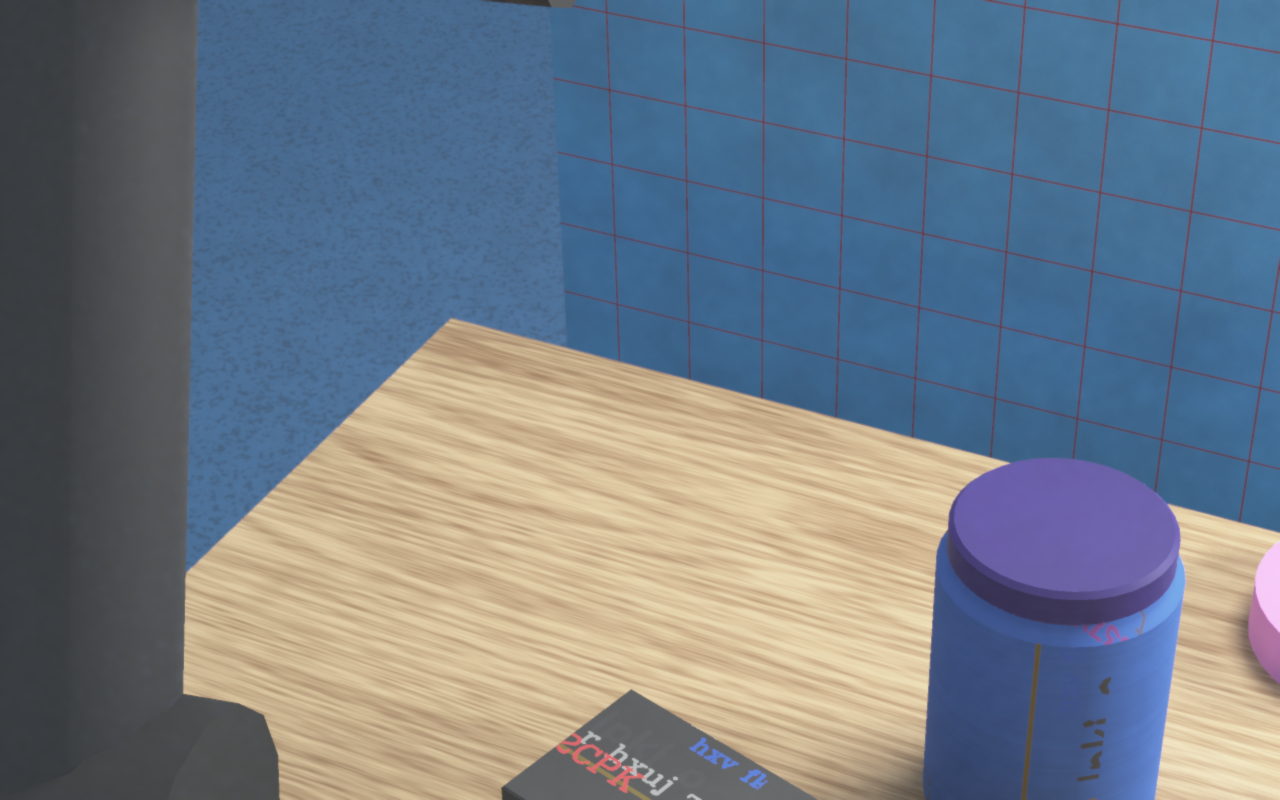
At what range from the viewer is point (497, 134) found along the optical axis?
117.35 inches

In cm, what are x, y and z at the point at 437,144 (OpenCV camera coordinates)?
(-26.1, -33.0, 296.2)

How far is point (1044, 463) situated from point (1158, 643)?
3.16 inches

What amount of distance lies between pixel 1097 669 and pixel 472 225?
205.1cm

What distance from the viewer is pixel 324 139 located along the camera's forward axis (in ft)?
9.781

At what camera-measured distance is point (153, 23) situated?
1.947 ft

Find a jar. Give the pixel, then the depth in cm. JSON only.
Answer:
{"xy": [1052, 636], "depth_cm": 78.9}

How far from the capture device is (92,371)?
0.605 m

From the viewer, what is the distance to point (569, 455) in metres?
1.082

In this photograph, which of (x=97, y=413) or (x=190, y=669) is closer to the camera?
(x=97, y=413)

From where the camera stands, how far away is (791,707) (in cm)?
93.5

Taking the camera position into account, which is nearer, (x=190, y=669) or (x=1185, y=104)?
(x=190, y=669)

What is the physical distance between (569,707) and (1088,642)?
240 millimetres

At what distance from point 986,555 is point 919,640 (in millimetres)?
175

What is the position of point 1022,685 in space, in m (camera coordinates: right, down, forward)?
(0.134, 0.100, 0.802)

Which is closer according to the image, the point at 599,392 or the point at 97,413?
the point at 97,413

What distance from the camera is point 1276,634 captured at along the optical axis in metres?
0.931

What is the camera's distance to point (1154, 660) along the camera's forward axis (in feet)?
2.644
